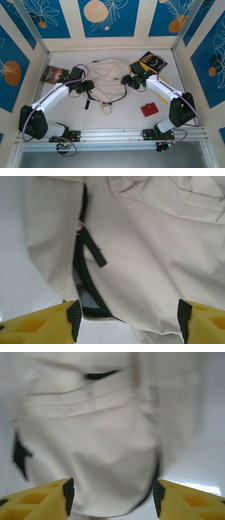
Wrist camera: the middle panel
Moving straight along its axis, the tool tip reaches the level of the backpack at [157, 255] after 11.7 cm.
Relative to the end effector, the backpack at [157, 255] falls on the right.
